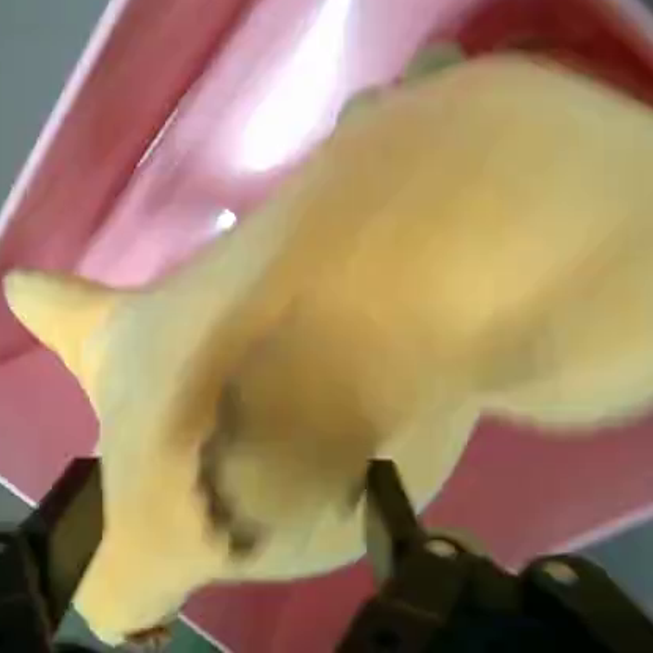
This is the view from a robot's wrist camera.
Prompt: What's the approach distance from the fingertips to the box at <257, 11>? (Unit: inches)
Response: 5.0

